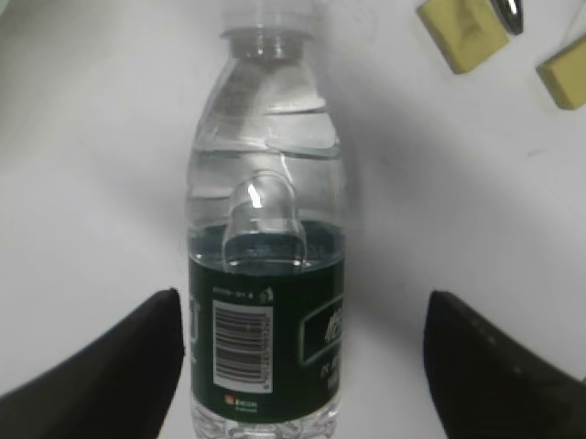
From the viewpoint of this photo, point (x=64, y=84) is 179 millimetres away.
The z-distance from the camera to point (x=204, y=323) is 148 millimetres.
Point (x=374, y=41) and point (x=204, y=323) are 123 millimetres apart.
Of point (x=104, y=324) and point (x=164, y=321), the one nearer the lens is point (x=164, y=321).
